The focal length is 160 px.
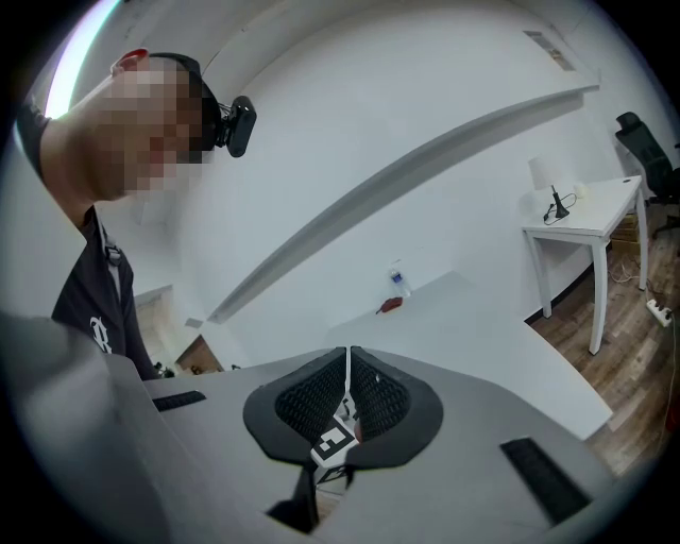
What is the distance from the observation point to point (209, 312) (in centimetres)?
146.6

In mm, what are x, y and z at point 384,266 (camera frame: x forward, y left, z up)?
(992, -265, 13)

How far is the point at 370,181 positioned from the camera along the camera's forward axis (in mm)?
804

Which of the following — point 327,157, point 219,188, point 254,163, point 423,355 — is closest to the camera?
point 423,355

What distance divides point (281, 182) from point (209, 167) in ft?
2.98

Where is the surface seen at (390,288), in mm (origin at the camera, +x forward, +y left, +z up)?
(1014, -314, -132)

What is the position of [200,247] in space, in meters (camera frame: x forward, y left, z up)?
(1.290, 1.413, 0.211)

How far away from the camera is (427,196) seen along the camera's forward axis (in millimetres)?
828

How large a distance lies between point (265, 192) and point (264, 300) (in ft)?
2.92

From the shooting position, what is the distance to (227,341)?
1.70m

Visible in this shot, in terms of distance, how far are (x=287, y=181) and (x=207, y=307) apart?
5.319 ft

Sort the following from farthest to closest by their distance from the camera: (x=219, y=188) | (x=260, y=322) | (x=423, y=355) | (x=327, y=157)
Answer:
(x=260, y=322) > (x=219, y=188) > (x=327, y=157) > (x=423, y=355)

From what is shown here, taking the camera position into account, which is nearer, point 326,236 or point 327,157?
point 327,157

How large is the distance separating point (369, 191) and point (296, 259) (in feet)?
2.21

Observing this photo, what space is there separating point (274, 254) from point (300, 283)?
28.2 centimetres

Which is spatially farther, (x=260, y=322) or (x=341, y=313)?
(x=260, y=322)

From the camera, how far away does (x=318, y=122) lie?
0.76 m

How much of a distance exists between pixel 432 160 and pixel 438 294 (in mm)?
769

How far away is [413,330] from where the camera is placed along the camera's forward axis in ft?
2.03

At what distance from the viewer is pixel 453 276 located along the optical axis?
0.81m

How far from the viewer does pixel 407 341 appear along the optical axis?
57.9 centimetres

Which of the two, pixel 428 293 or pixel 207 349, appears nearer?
pixel 428 293

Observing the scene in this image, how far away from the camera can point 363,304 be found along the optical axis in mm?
1087
